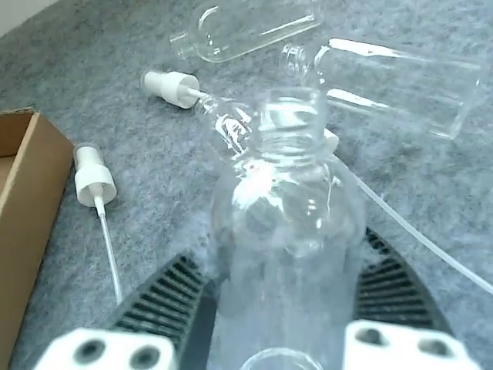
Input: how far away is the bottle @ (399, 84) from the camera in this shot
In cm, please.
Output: Roughly 22.4 cm.
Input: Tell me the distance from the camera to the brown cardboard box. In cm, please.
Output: Roughly 21.4 cm.
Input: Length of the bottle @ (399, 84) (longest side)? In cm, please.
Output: Roughly 12.9 cm.
